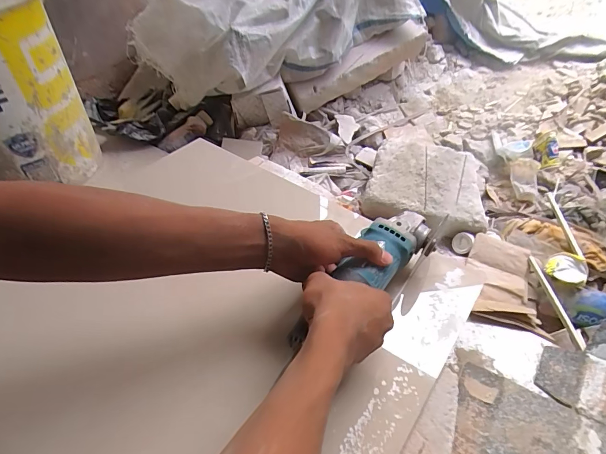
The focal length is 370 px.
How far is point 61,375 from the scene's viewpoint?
44.5 cm

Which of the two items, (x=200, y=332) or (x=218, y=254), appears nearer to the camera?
(x=218, y=254)

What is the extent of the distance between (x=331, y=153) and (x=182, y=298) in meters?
0.576

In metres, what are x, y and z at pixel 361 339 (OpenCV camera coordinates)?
(0.056, 0.106, 0.352)

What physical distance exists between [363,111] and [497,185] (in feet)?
1.360

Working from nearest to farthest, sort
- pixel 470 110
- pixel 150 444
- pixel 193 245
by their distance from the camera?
pixel 193 245
pixel 150 444
pixel 470 110

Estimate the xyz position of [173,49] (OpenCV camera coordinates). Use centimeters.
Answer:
(-26.8, -37.0, 80.1)

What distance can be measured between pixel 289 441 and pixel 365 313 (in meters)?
0.144

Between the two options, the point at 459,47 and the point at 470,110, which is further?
the point at 459,47

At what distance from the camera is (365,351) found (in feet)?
1.254

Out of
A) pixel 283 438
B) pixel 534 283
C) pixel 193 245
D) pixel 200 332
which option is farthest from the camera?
pixel 534 283

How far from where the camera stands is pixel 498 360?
0.519m

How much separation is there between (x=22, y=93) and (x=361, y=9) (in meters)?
0.822

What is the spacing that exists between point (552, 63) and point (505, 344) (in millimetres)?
1099

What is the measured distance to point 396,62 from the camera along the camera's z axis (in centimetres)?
106.8

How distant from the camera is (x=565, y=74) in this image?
3.736 ft

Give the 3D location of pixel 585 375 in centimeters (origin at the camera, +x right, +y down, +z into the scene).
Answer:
(38.2, 20.1, 48.2)

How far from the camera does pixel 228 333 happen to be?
48.6 cm

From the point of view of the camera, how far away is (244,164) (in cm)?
75.7

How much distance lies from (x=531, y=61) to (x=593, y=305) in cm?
94.9

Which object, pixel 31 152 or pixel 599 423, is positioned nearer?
pixel 599 423

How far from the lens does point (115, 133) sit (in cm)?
90.9

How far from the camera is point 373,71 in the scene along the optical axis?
1030 millimetres
